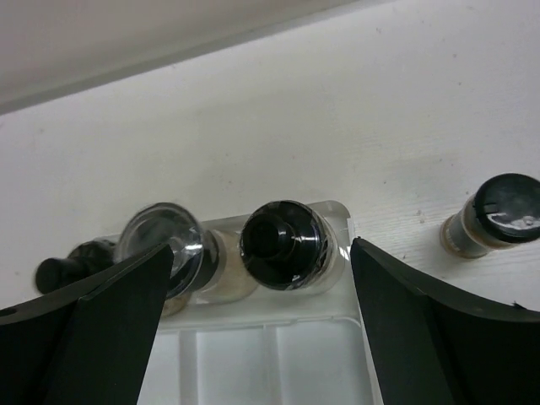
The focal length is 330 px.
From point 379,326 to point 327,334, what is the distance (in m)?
0.188

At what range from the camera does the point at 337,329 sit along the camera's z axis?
285 millimetres

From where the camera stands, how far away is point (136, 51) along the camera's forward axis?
1.430ft

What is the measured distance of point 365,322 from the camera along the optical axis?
13.0cm

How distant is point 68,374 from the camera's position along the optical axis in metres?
0.075

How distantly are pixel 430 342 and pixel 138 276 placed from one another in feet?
0.300

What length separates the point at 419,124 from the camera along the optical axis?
317 millimetres

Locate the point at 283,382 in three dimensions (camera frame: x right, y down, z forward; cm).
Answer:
(1.1, 15.4, 28.7)

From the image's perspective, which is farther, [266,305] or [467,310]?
[266,305]

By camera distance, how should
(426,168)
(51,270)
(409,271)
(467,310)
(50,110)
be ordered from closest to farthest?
(467,310) → (409,271) → (51,270) → (426,168) → (50,110)

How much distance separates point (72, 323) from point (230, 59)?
382mm

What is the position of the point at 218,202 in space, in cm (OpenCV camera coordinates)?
(-5.7, -0.3, 35.4)

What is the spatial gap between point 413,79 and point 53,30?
0.413 meters

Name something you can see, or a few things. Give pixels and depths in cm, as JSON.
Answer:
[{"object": "vial", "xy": [498, 215], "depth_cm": 18.6}]

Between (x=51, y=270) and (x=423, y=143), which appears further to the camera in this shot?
(x=423, y=143)

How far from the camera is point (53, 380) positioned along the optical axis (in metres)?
0.070

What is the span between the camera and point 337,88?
1.149 feet

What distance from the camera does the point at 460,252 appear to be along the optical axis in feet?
0.862
